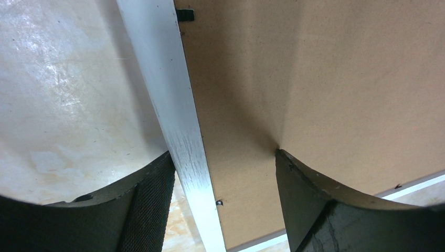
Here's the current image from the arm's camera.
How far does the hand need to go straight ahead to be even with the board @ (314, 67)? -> Approx. 2.2 centimeters
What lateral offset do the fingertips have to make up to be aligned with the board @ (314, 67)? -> 4.8 centimeters to the right
